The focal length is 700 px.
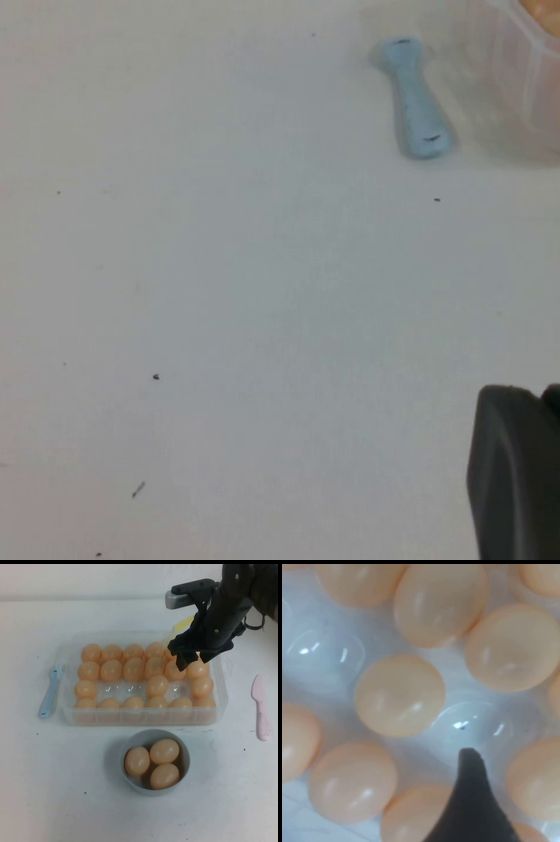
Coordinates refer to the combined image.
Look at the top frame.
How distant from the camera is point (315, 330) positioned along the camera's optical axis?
0.316 metres

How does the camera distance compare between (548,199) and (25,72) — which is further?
(25,72)

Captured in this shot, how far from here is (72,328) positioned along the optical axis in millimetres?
319

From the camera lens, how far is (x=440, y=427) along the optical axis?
0.275 m

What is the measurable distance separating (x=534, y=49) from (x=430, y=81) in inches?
3.47

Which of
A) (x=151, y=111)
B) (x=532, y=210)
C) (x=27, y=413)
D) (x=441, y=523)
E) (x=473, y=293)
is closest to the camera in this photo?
(x=441, y=523)

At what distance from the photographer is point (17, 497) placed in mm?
253

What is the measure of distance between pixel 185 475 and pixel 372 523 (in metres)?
0.069

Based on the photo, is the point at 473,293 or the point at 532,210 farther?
the point at 532,210

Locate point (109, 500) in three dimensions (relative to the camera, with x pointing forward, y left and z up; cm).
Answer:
(25.2, 6.1, -7.9)

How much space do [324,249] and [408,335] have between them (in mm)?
71

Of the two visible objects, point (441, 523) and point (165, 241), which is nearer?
point (441, 523)

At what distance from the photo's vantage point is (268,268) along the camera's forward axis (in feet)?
1.148

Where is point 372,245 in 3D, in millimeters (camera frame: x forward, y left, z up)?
(363, -47, 18)

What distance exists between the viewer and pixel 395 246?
362mm

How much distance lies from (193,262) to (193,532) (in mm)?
149

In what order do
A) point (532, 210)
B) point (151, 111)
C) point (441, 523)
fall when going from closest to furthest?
point (441, 523)
point (532, 210)
point (151, 111)

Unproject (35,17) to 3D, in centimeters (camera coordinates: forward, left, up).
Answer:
(61.0, 21.0, 22.6)

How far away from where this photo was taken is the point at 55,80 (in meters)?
0.518

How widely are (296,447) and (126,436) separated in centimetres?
6.6

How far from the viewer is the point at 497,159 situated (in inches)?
16.46

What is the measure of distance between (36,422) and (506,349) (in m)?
0.197

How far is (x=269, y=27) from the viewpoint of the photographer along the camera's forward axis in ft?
1.913
